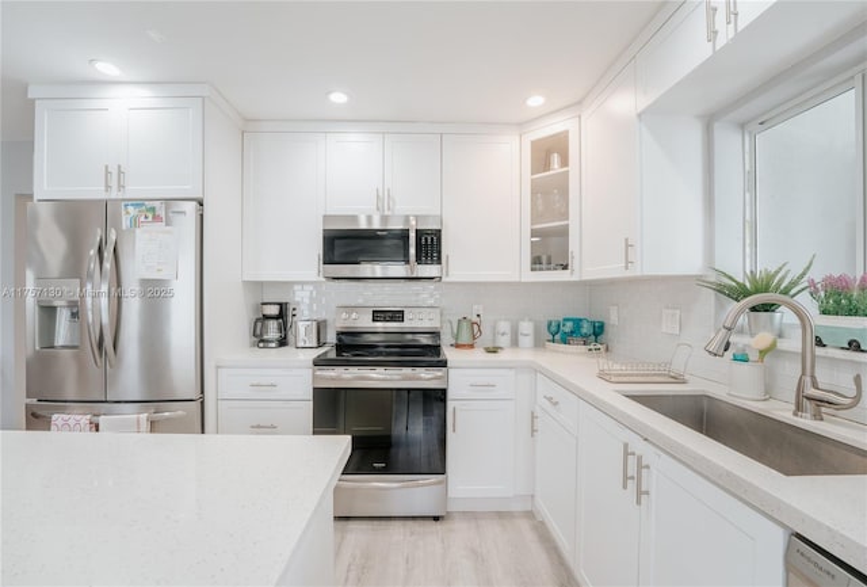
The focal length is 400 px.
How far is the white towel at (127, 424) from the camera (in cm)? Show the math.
Edges: (98, 423), (150, 423)
Physical span: about 26.3 cm
Span in pixels = 150 - 98 = 52 px
Depth = focal length * physical span / span in pixels = 400 * 26.3 / 52 = 202.3 cm
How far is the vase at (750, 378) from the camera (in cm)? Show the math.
Edges: (749, 361), (749, 400)
Physical span: about 13.4 cm
Span in pixels = 400 - 361 = 39 px
Depth = focal length * physical span / span in pixels = 400 * 13.4 / 39 = 137.4 cm
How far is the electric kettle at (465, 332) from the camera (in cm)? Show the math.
Edges: (466, 316), (466, 349)
Physical span: about 22.2 cm
Span in pixels = 349 - 316 = 33 px
Depth = focal length * physical span / span in pixels = 400 * 22.2 / 33 = 269.1 cm
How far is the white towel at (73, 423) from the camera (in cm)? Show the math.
Edges: (50, 422), (96, 423)
Physical span: about 23.1 cm
Span in pixels = sqrt((96 - 50)^2 + (423 - 422)^2) = 46 px
Depth = focal length * physical span / span in pixels = 400 * 23.1 / 46 = 200.9 cm
